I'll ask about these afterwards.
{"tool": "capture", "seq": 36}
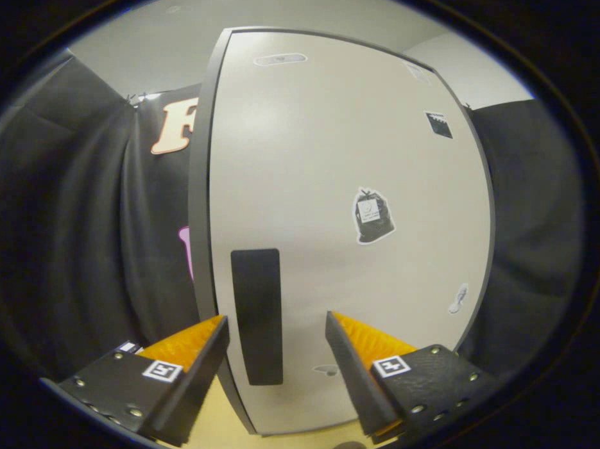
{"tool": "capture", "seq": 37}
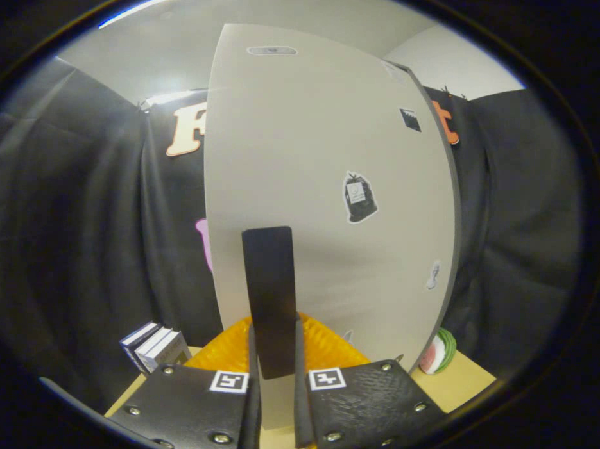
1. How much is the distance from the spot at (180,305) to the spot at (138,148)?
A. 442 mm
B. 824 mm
B. 824 mm
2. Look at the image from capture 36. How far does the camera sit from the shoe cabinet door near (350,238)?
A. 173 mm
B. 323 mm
A. 173 mm
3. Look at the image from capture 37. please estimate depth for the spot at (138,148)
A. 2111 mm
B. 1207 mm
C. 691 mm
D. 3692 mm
C. 691 mm
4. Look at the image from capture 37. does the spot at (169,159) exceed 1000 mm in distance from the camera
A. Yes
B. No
B. No
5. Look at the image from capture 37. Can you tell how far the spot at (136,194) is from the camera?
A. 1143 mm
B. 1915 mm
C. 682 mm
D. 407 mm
C. 682 mm
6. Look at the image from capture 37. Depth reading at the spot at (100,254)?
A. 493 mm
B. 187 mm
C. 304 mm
A. 493 mm
